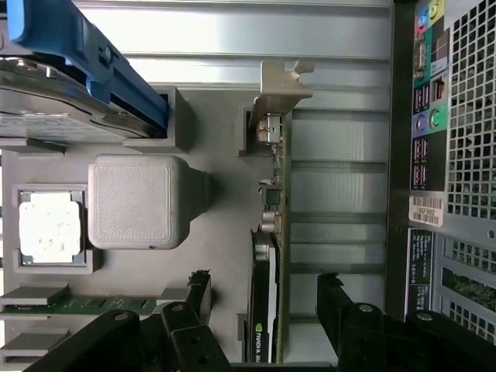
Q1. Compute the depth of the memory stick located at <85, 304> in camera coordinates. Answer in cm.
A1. approx. 21.4 cm

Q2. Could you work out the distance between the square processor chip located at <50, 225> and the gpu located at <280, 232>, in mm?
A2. approx. 168 mm

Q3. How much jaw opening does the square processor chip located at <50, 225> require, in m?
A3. approx. 0.044 m

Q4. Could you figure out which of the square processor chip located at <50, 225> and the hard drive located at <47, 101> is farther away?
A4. the square processor chip

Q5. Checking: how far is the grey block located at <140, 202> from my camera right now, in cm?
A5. approx. 8.9 cm

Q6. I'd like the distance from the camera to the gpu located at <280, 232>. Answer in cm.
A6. approx. 15.2 cm

